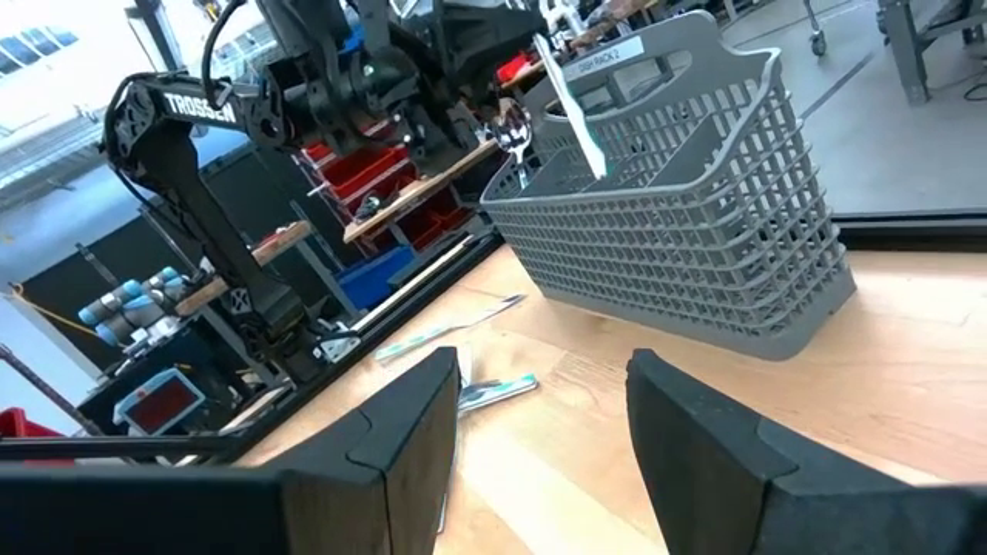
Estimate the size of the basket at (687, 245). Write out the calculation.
Real size: about 22.8 cm
Opposite edges: (603, 50), (701, 339)
Size in pixels = sqrt((701 - 603)^2 + (339 - 50)^2) = 305 px
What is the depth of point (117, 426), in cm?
225.0
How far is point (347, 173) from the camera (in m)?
3.467
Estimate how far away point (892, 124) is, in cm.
217.2
